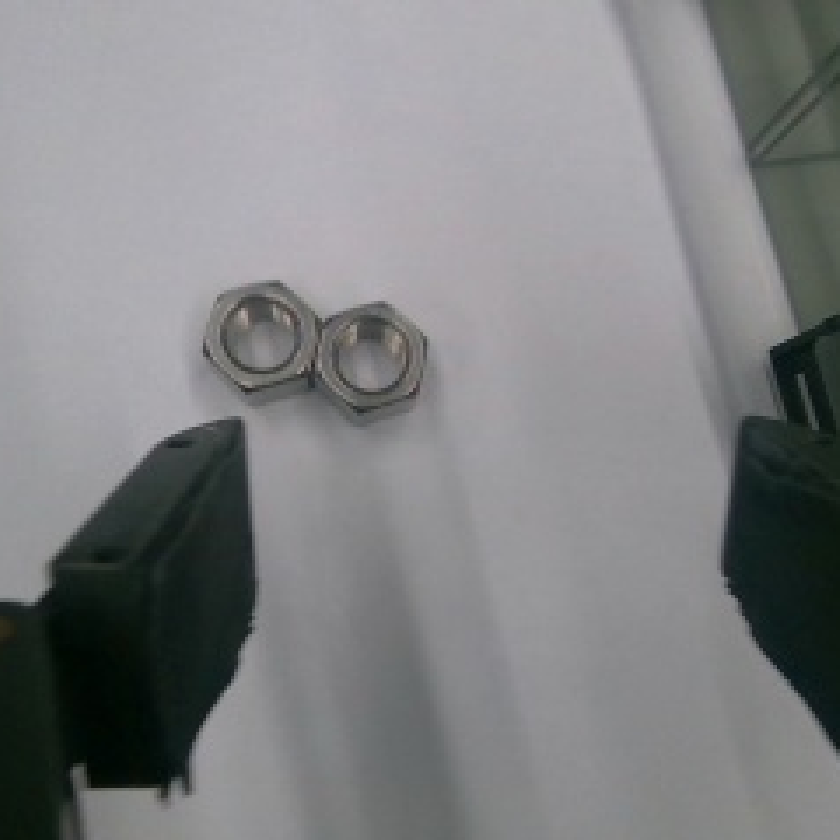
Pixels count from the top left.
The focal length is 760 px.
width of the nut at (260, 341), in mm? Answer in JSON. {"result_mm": 24}
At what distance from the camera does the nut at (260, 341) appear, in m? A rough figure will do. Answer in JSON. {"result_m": 0.16}
